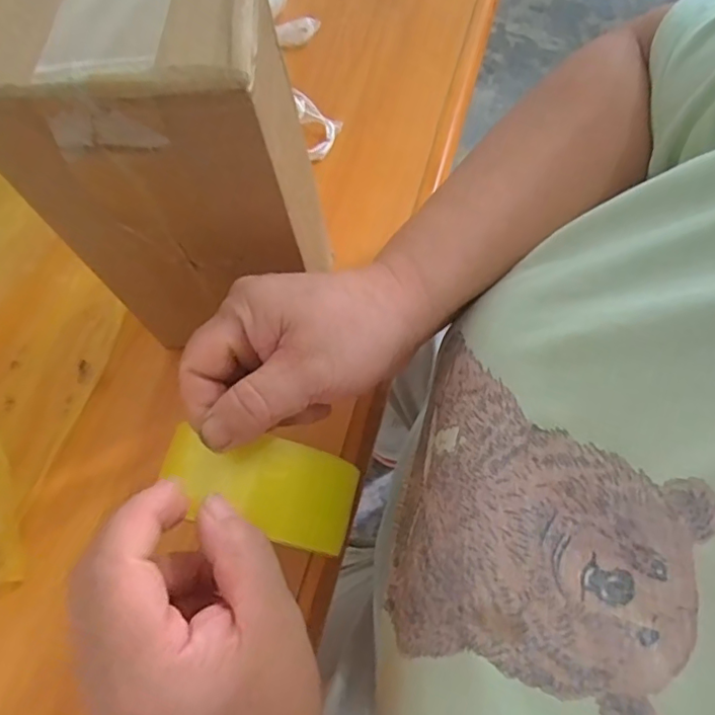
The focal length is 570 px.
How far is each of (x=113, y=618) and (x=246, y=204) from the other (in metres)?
0.162

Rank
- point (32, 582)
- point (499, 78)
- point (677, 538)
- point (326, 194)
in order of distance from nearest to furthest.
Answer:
point (677, 538)
point (32, 582)
point (326, 194)
point (499, 78)

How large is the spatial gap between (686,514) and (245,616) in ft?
0.483

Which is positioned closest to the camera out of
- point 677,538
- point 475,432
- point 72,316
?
point 677,538

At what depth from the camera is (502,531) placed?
0.205 meters

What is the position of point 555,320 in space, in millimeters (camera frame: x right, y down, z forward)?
(77, -14, 217)

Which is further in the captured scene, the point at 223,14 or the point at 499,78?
the point at 499,78

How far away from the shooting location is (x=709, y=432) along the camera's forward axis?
161 mm

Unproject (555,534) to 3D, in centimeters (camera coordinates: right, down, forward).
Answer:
(6.9, 6.1, 19.6)

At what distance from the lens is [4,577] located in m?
0.329

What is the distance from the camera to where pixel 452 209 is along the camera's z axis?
265 mm

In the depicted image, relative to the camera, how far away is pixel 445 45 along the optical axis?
474 millimetres

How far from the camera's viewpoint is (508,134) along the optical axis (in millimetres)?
275

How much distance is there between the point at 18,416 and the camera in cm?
37.5

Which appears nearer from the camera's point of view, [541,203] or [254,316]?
[254,316]

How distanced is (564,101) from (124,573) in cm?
27.4

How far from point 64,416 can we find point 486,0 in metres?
0.474

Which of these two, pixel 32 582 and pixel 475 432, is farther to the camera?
pixel 32 582

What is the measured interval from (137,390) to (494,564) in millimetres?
264

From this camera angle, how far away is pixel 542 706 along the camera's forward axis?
0.175m

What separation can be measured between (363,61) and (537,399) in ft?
1.217

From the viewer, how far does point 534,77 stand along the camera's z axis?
1338mm

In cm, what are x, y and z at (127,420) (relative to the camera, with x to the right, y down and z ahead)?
(-14.4, 3.9, 37.4)
